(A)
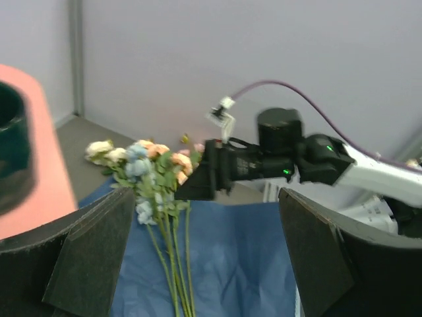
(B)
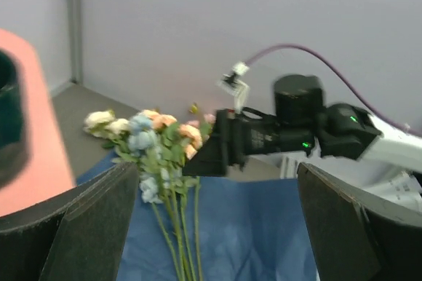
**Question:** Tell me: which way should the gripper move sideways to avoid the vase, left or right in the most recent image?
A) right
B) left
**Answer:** A

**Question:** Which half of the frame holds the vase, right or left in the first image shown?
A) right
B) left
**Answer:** B

